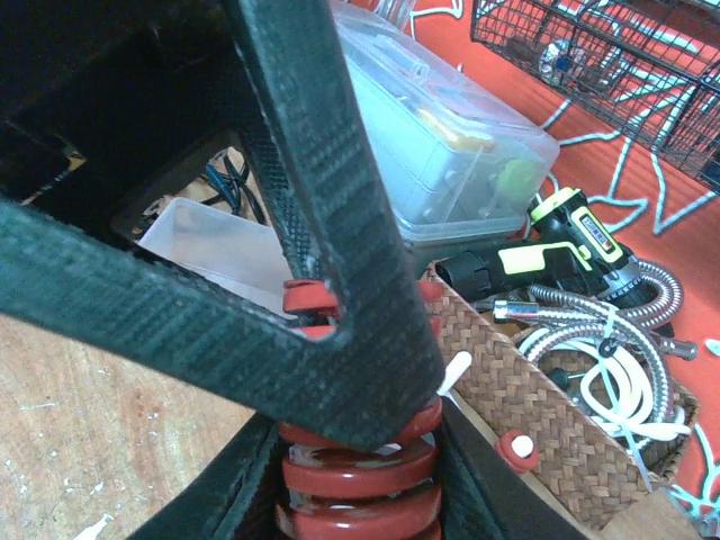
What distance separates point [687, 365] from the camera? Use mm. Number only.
456
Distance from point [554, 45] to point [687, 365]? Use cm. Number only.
35.5
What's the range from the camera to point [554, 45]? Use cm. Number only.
39.3
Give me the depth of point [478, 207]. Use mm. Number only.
457
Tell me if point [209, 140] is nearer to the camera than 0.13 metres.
yes
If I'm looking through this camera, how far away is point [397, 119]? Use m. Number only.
0.429
